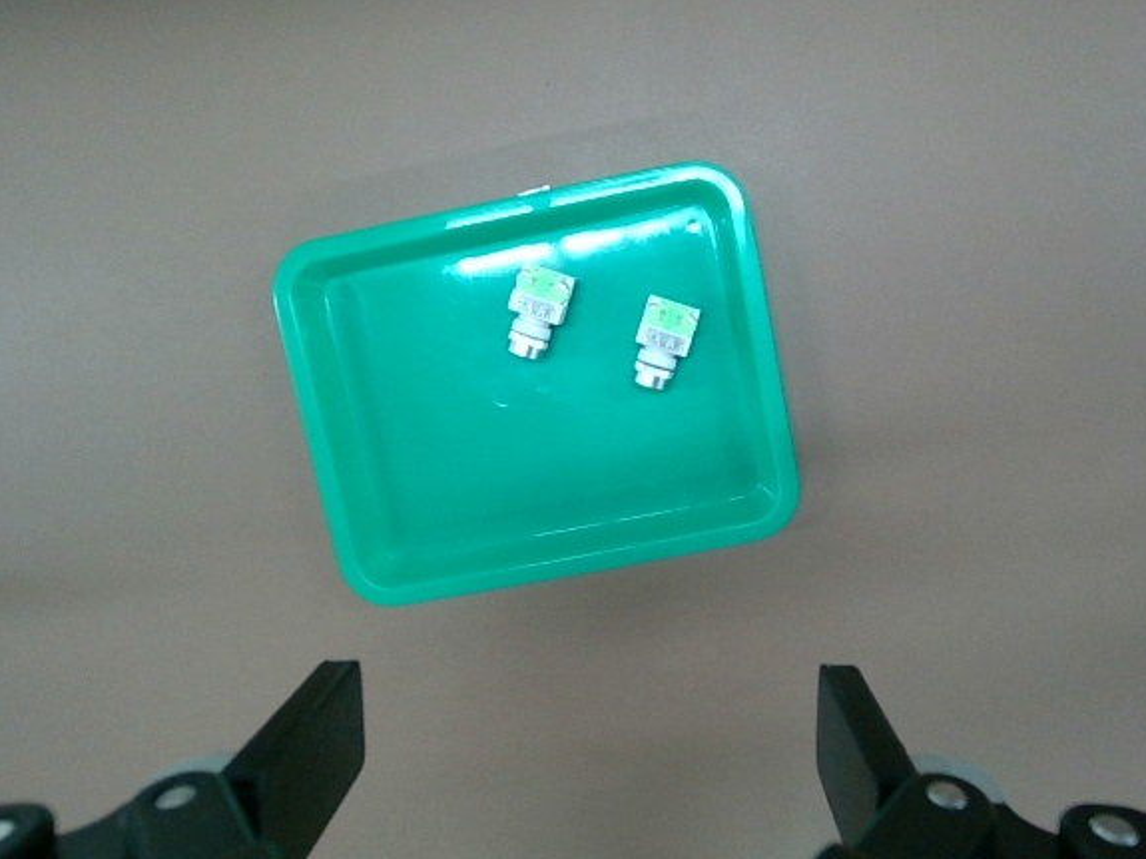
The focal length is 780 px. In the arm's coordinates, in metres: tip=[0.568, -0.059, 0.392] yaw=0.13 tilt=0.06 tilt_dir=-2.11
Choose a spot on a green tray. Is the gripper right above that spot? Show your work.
Green tray: at (479, 469)
Going straight down, the gripper lands at: (647, 401)
Offset right in the image ≈ -0.125 m
Offset up in the image ≈ -0.048 m
Image right, in the arm's axes = (cos(yaw), sin(yaw)) = (cos(0.13), sin(0.13)) = (0.992, 0.130)
Image up, in the arm's axes = (-sin(yaw), cos(yaw)) = (-0.130, 0.992)
Move = offset right × image right + offset up × image up = -0.125 × (0.992, 0.130) + (-0.048) × (-0.130, 0.992) = (-0.118, -0.064) m
New position = tip + move = (0.568, -0.059) + (-0.118, -0.064) = (0.450, -0.123) m
Length of the move = √((-0.118)² + (-0.064)²) = 0.134 m
Lined up (within 0.02 m)? 0.134 ≥ 0.02, so no
